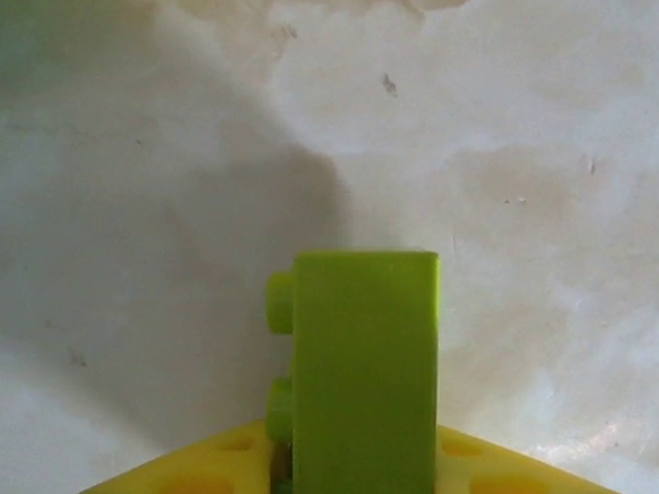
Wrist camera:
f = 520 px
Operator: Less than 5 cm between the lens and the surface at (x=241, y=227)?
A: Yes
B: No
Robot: B
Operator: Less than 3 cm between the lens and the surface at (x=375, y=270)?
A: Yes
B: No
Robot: B
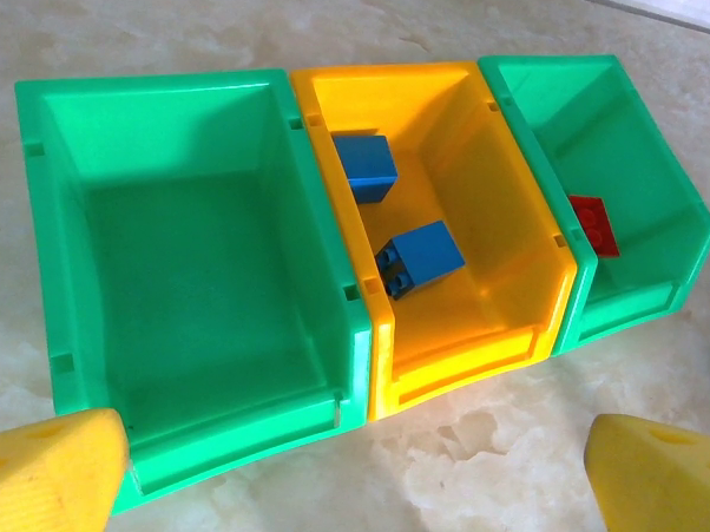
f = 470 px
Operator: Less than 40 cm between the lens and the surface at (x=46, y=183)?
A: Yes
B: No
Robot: A
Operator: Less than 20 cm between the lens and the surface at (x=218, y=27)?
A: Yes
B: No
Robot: B
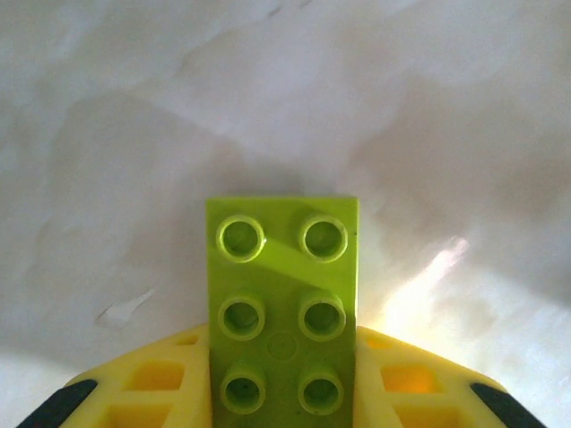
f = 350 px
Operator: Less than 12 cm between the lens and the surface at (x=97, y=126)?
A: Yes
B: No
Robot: A
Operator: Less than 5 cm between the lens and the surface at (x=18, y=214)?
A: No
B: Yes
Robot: A
